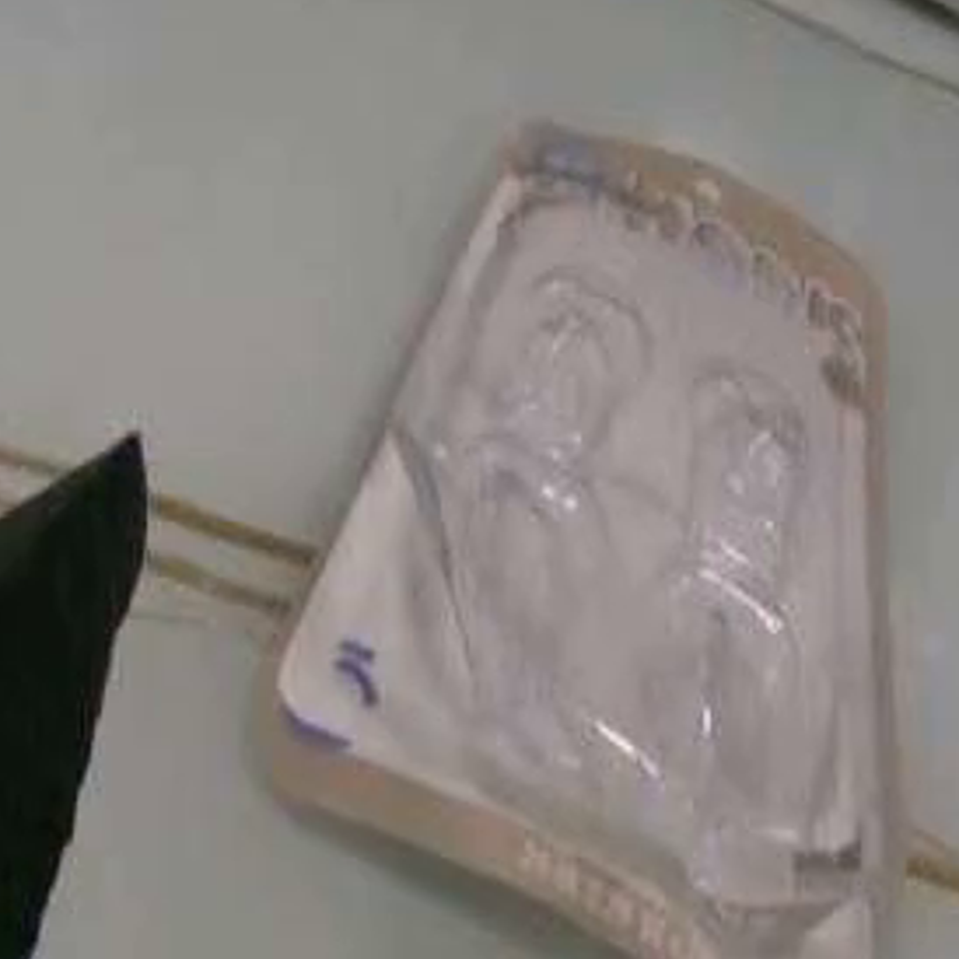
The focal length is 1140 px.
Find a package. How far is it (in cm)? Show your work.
Pixel: (621, 554)
Edge pixels: (371, 447), (890, 675)
Apparent span = sqrt((890 - 371)**2 + (675 - 447)**2) = 567 px
True span ~ 10.7 cm
Depth = focal length * true span / apparent span = 1140 * 10.7 / 567 = 21.5 cm
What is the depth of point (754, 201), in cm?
31.3
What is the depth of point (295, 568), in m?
0.206
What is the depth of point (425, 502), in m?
0.221
